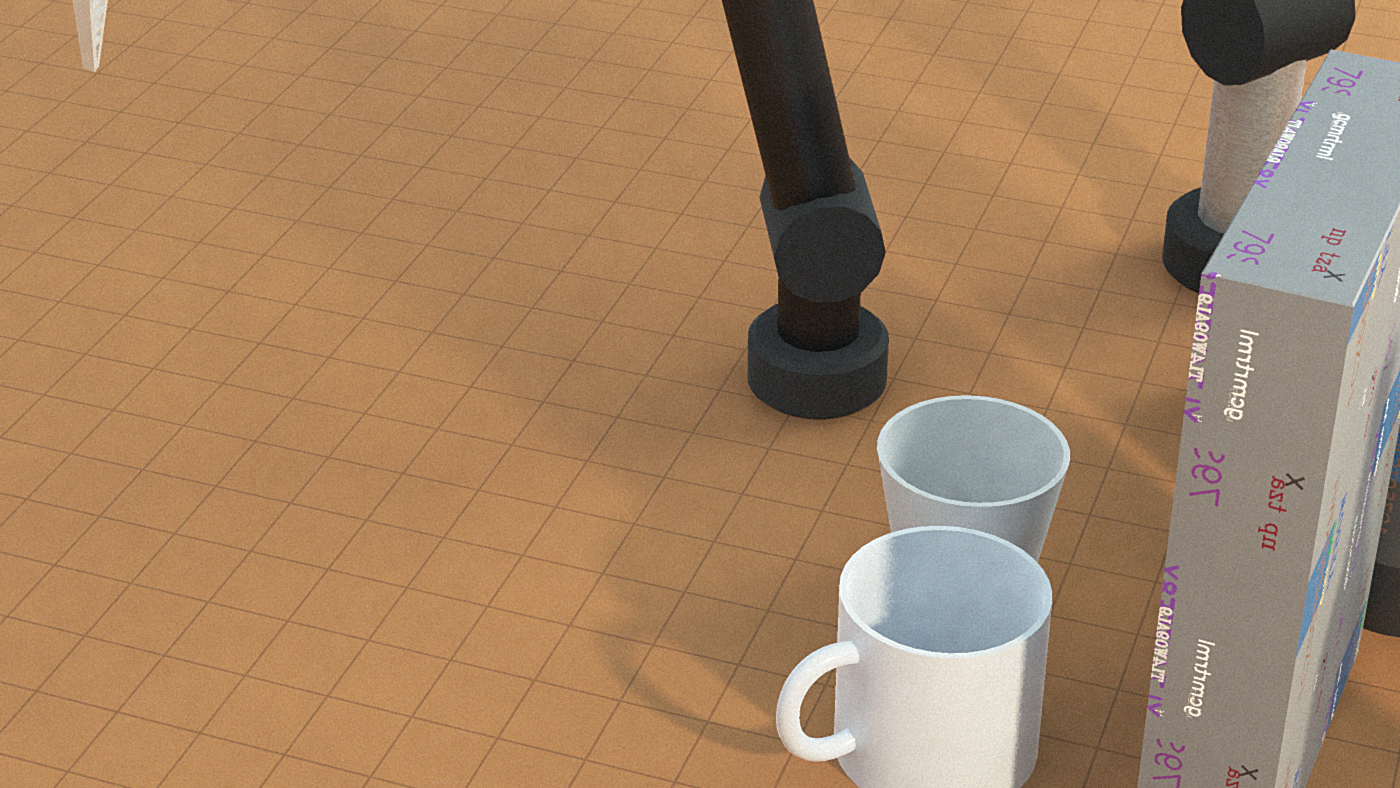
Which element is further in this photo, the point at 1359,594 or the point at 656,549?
the point at 656,549

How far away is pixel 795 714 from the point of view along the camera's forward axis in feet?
3.62

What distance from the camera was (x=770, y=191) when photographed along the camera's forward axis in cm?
133.2

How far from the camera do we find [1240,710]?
1.02m

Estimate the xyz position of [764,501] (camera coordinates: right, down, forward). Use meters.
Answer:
(0.033, 0.054, 1.319)

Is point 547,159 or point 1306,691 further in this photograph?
point 547,159

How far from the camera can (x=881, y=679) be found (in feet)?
3.61

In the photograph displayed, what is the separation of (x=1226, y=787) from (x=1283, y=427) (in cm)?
17.6

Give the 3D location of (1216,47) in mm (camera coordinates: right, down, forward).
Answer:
(279, -187, 1408)

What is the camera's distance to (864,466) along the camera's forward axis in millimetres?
1344

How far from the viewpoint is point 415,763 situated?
1.16 m

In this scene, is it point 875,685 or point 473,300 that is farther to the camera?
point 473,300

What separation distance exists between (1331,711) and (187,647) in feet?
1.73

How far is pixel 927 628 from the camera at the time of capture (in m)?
1.18

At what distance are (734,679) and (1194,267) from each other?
42.7 cm

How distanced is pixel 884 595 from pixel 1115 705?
4.77 inches

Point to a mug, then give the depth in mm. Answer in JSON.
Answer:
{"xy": [927, 694], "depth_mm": 1093}

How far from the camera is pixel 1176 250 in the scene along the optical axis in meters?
1.48
